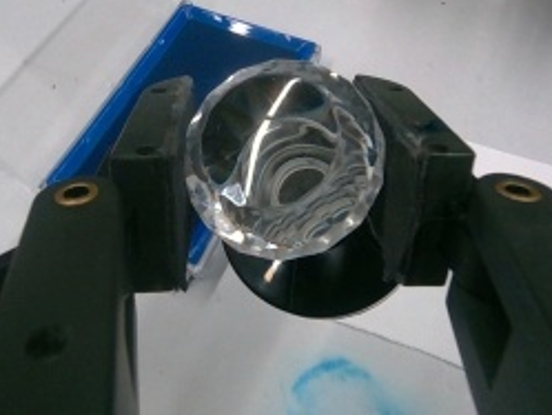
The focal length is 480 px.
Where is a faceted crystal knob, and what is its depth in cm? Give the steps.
Position in the image: (284, 145)
Edges: (283, 61), (283, 258)
Size in the image = 258 - 61 = 197 px
Actual size: about 4.0 cm
Depth = focal length * actual size / size in the image = 480 * 4.0 / 197 = 9.7 cm
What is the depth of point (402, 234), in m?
0.09
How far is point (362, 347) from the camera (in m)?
0.19
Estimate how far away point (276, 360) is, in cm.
19.3
